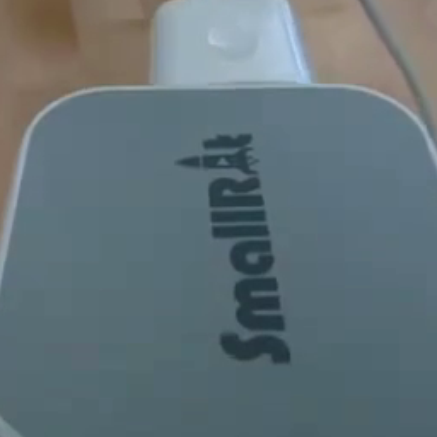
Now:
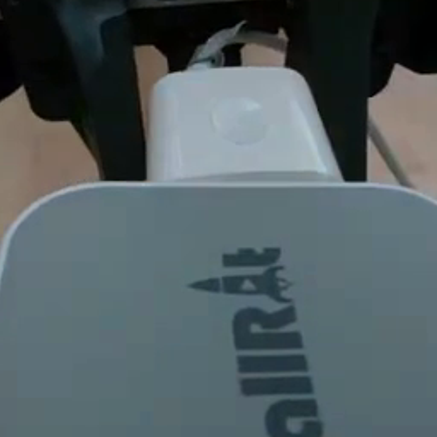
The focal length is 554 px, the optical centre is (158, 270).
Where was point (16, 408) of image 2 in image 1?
on the gripper
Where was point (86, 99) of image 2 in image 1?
moved
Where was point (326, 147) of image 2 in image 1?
moved
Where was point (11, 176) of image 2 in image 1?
out of view
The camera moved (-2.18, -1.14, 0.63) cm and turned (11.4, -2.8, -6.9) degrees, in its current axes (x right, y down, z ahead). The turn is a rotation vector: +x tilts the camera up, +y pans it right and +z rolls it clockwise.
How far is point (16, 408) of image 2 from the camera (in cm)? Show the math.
In image 1: it moves with the camera, so can't triangulate
Depth ≈ 5.3 cm
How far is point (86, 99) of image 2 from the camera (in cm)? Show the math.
In image 1: it moved, so can't triangulate
Depth ≈ 12.0 cm
